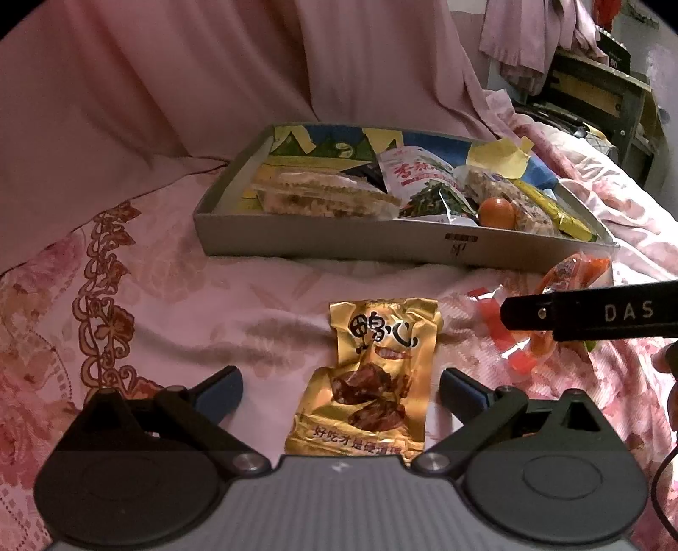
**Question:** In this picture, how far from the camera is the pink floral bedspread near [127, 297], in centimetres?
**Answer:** 17 cm

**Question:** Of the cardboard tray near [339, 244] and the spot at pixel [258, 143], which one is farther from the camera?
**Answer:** the spot at pixel [258, 143]

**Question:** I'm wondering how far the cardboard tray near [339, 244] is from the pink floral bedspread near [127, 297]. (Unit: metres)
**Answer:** 0.15 m

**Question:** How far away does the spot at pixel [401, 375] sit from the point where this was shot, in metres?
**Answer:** 0.15 m

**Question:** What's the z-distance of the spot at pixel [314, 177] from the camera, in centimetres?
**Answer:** 18 cm

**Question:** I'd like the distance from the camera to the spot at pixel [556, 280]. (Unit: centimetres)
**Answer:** 17 cm

